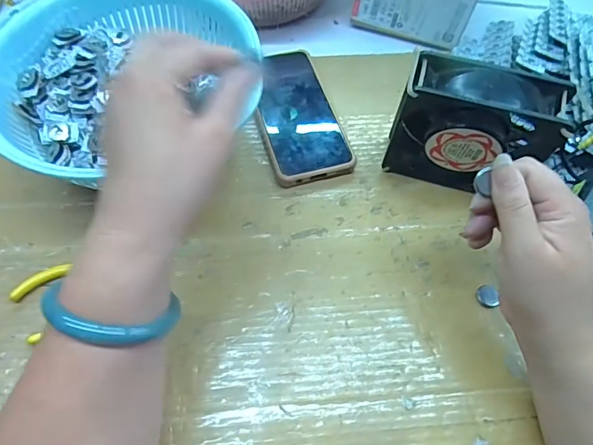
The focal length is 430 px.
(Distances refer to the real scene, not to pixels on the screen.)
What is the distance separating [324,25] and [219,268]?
0.339 m

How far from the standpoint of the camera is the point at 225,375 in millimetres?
322

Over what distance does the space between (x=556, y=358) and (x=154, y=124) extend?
27.6 centimetres

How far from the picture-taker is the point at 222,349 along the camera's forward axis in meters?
0.331

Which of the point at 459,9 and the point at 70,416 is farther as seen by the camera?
the point at 459,9

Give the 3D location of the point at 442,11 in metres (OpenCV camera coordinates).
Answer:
(0.160, -0.231, 0.467)

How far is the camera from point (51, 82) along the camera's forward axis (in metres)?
0.377

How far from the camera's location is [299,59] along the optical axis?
469 millimetres

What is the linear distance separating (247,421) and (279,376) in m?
0.038

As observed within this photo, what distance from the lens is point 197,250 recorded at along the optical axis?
1.214ft

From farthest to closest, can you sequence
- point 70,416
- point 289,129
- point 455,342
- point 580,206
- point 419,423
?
point 289,129 → point 455,342 → point 419,423 → point 580,206 → point 70,416

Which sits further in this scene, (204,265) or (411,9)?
(411,9)

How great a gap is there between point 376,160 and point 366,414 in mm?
232

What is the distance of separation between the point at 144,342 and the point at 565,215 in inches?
10.27

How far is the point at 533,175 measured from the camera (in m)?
0.268

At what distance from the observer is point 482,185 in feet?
0.905

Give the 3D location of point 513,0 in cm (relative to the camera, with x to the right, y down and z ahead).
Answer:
(27.5, -28.0, 53.9)

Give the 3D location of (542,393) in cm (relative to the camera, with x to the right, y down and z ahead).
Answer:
(16.6, 11.5, 28.8)

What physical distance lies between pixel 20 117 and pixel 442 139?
1.160 ft

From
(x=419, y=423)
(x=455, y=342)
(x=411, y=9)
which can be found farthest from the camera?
(x=411, y=9)

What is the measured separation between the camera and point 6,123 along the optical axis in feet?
1.095

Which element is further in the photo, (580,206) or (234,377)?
(234,377)

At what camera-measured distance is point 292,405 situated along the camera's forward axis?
31.3cm
